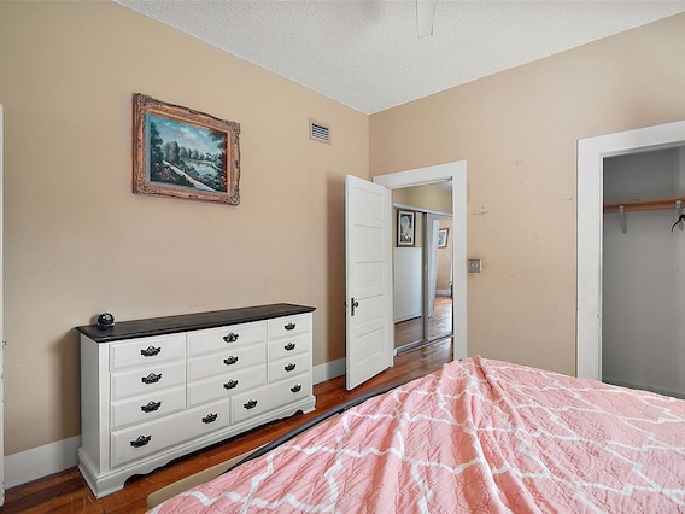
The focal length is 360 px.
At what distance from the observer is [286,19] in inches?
98.3

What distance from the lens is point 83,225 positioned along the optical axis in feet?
7.46

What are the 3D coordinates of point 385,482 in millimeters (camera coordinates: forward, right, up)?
(955, 115, -600)

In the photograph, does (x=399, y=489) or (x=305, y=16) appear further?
(x=305, y=16)

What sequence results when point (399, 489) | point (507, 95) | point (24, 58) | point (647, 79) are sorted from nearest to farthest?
1. point (399, 489)
2. point (24, 58)
3. point (647, 79)
4. point (507, 95)

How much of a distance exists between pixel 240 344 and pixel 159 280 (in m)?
0.73

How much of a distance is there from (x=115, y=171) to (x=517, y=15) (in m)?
2.89

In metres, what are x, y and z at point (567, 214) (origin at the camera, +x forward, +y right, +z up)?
(2.81, 1.78, 0.34)

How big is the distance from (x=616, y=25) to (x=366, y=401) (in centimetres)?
307

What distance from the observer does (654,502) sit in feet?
2.92

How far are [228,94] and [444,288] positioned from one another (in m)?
8.32

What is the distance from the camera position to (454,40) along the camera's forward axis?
2.69 m

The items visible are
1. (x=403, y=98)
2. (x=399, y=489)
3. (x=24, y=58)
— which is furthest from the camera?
(x=403, y=98)

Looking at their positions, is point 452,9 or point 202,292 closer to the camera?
point 452,9

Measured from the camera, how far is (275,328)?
2.77 m

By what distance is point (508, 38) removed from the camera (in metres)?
2.66

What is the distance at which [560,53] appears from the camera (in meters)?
2.83

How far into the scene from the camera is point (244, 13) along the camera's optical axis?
2.45 metres

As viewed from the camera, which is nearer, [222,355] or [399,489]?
[399,489]

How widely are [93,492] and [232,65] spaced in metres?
3.05

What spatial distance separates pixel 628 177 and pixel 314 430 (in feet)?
12.4

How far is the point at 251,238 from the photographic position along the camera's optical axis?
3107mm

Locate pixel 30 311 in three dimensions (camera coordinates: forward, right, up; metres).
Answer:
(2.09, -1.78, -0.31)
